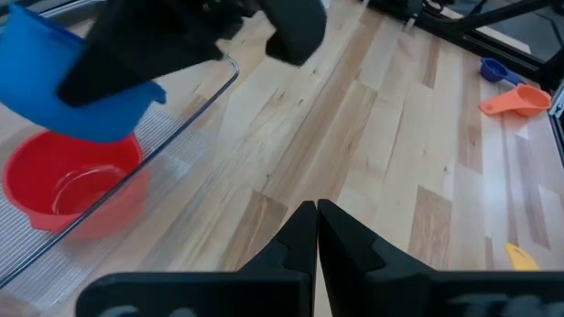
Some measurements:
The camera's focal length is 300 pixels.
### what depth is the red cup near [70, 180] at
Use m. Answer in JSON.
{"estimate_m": 0.260}

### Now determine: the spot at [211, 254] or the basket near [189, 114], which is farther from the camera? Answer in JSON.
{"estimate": "basket near [189, 114]"}

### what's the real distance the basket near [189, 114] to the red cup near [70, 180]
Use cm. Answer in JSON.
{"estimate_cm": 13.6}

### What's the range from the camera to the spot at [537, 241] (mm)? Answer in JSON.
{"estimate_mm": 352}

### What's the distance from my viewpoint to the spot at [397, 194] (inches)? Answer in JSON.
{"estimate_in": 13.6}

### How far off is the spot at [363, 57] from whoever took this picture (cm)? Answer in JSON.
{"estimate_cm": 51.2}

